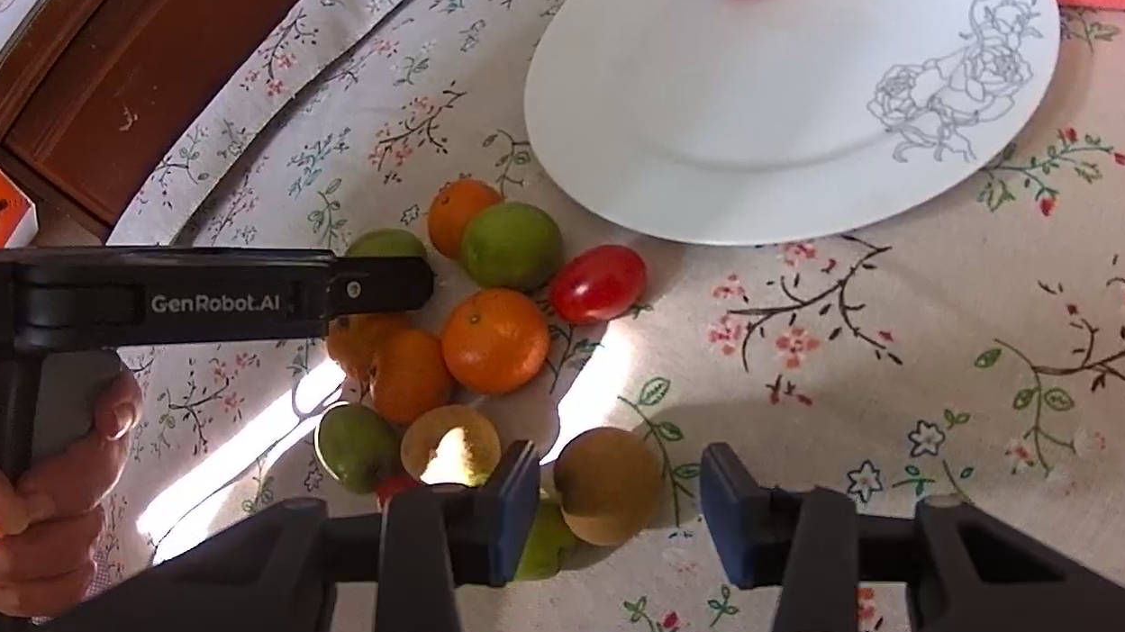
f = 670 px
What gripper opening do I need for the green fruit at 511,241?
3.3 centimetres
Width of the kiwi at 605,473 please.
2.7 centimetres
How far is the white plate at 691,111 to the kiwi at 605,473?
13.3 centimetres
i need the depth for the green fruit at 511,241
20.7 centimetres
